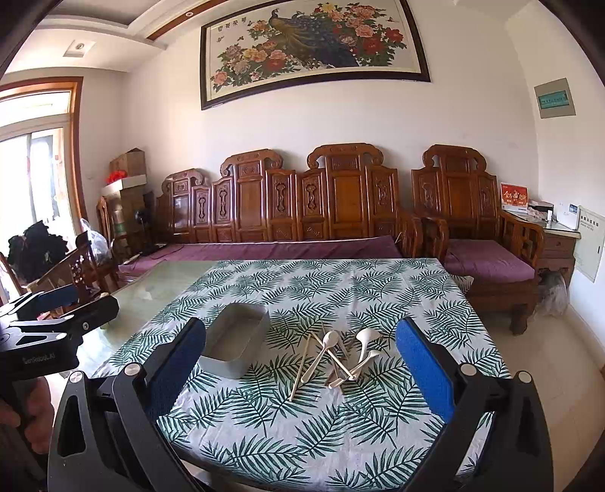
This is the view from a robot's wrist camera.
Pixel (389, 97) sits 4.1 feet from the camera.
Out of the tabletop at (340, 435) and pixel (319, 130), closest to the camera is the tabletop at (340, 435).
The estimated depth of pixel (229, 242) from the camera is 5.7 feet.
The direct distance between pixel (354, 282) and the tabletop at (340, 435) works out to 1.7 feet.
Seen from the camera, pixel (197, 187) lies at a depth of 5.8 feet.
